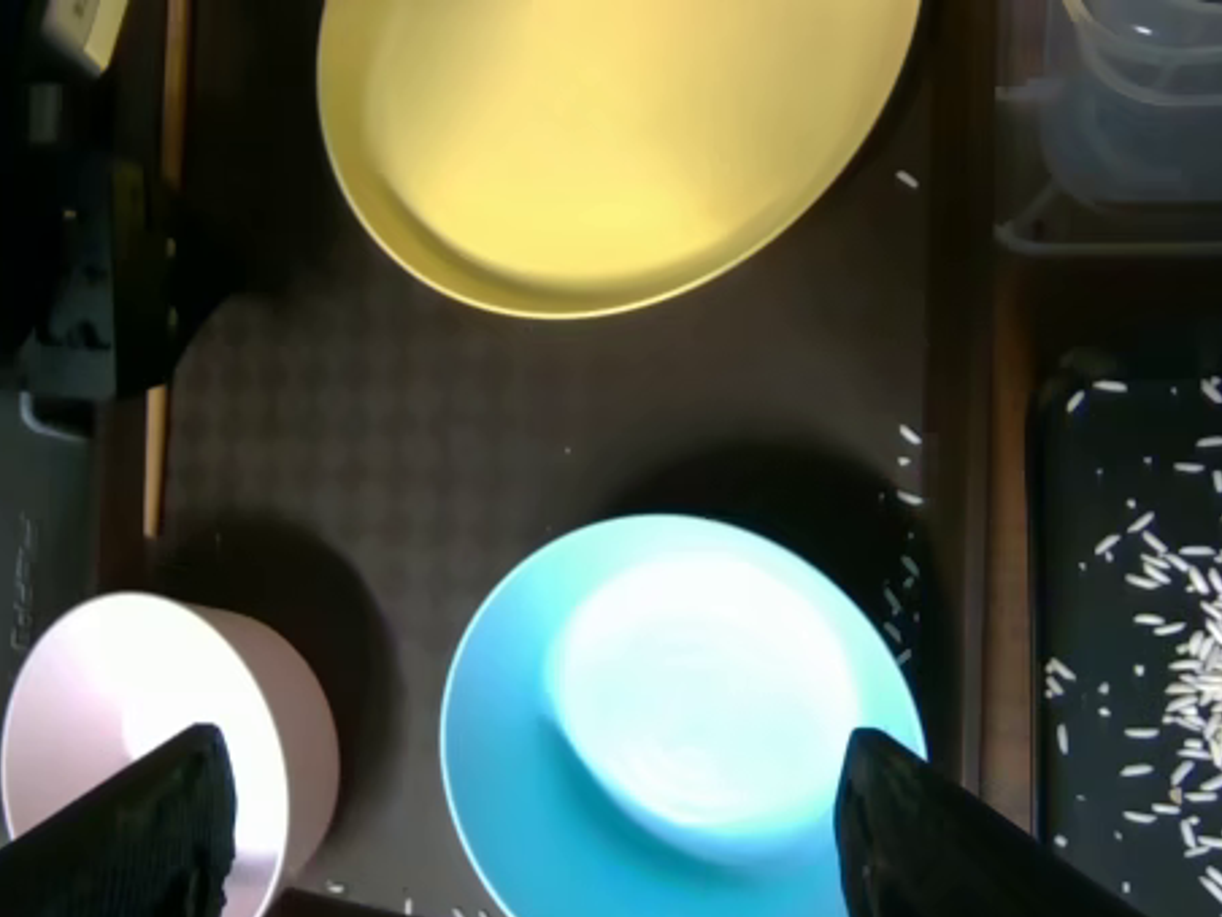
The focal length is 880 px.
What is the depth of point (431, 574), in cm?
28.8
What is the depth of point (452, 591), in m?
0.28
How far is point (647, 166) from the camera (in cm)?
26.6
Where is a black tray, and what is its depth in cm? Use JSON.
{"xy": [1109, 769], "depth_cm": 21.7}
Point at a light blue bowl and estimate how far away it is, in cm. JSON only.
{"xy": [682, 731], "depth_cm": 25.4}
